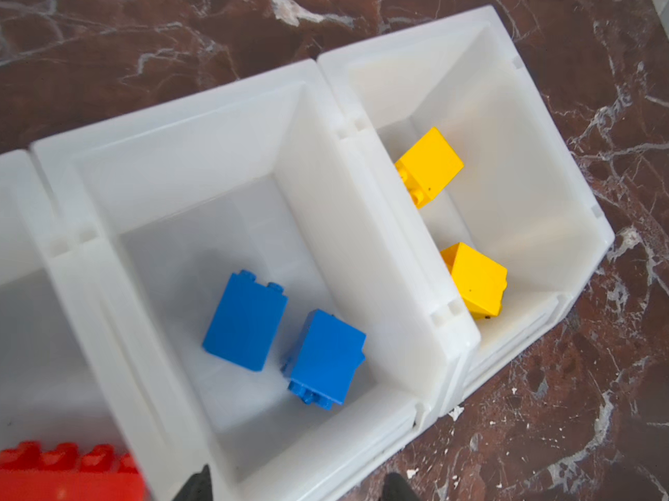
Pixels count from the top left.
Of two statements, 'the red lego near 55,486 is left of the centre' and 'the red lego near 55,486 is right of the centre', which is false, the second or the first?
=> the second
If someone meant to list the red lego near 55,486 and the square yellow brick near 428,167 from left to right but mistakenly went right to left, which would they name first, the red lego near 55,486 or the square yellow brick near 428,167?
=> the square yellow brick
With x increasing rightward in the image, would sorting the list [the blue brick near 241,333, the square yellow brick near 428,167] by ascending x leave it unchanged?
=> yes
Moving straight from the camera at a steady speed, which of the red lego near 55,486 or the square yellow brick near 428,167 would be reached sooner?
=> the red lego
